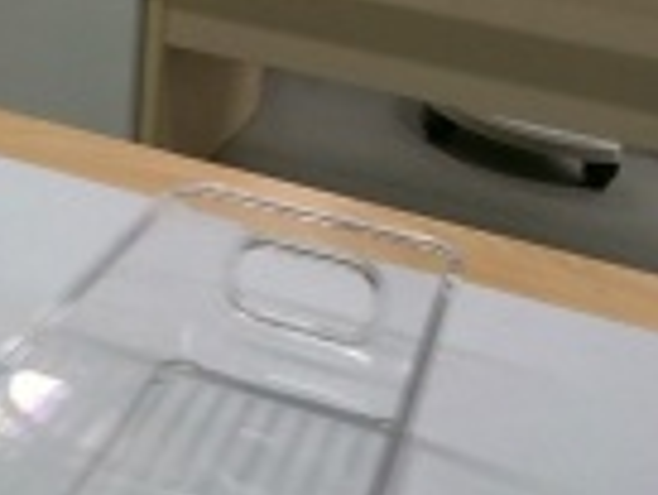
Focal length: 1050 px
Measured from the camera, the spot at pixel <525, 31> is 4.8 ft away.
Between the spot at pixel <429, 36> and the spot at pixel <449, 151>, the one that lies farther from the camera is the spot at pixel <449, 151>.
The vector from the spot at pixel <429, 36> to the spot at pixel <525, 31> has a length of 0.4 ft.
The spot at pixel <285, 108> has a depth from the camera of 7.5 ft.
